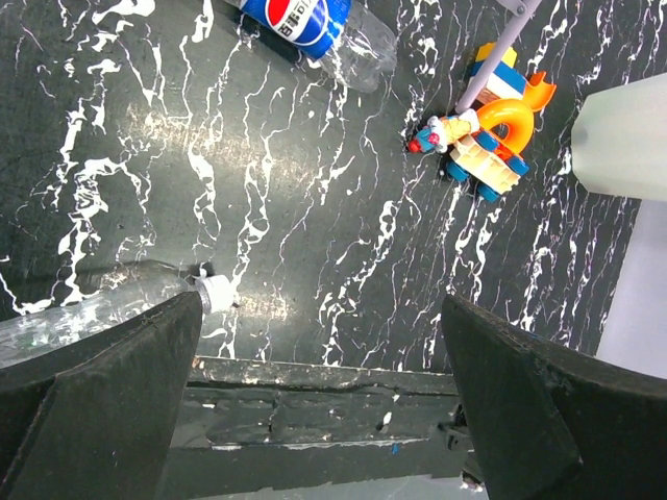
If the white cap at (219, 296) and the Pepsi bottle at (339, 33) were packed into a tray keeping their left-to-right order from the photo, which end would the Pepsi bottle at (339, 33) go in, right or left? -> Right
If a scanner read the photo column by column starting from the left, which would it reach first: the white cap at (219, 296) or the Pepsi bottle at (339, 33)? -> The white cap
